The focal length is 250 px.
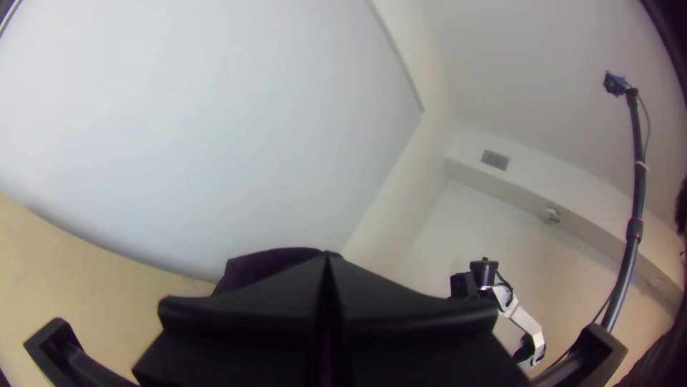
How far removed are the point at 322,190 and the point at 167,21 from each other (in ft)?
2.929

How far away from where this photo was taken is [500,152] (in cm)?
161.8

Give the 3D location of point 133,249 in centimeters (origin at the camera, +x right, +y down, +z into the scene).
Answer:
(-61.4, 16.4, 59.9)

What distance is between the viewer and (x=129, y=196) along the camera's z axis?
1.820ft

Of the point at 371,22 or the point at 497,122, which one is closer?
the point at 371,22

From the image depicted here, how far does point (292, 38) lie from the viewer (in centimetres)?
72.3

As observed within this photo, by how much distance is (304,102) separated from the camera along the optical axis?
860 millimetres

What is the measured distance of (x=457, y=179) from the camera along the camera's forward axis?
2075mm

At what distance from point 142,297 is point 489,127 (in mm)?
2311

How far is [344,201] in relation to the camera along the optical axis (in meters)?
1.209

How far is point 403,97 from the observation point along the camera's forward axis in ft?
4.104

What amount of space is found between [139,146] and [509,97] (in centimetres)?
199.7

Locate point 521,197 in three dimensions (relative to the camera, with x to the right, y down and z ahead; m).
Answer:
(1.575, -0.006, 1.534)

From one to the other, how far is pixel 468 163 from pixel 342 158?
1.275 meters

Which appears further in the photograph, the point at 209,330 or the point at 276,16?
the point at 276,16

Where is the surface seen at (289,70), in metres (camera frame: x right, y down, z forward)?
(-0.126, -0.442, 0.769)

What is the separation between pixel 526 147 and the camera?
1.489m

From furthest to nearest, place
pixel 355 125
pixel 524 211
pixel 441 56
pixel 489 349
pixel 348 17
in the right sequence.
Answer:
pixel 524 211, pixel 441 56, pixel 355 125, pixel 348 17, pixel 489 349

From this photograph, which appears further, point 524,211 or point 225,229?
point 524,211

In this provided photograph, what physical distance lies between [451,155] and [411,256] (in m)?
0.947

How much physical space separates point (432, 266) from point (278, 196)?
1601 mm

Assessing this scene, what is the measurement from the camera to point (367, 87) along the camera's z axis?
3.415 feet

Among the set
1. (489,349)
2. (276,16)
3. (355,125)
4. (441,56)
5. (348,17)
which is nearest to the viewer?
(489,349)
